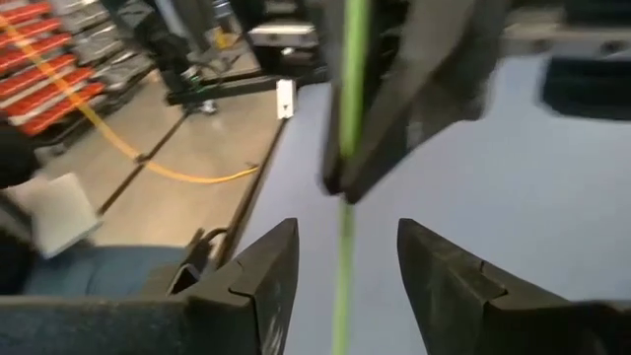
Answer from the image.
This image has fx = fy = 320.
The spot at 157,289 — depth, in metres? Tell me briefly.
Approximately 0.200m.
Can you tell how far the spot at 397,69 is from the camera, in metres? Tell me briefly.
About 0.107m.
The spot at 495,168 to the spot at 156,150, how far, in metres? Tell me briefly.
2.307m
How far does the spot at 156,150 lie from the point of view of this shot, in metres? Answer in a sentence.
It's about 2.196m away.
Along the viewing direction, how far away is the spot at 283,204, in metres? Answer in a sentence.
The depth is 0.329m.
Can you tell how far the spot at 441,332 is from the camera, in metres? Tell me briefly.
0.076m.
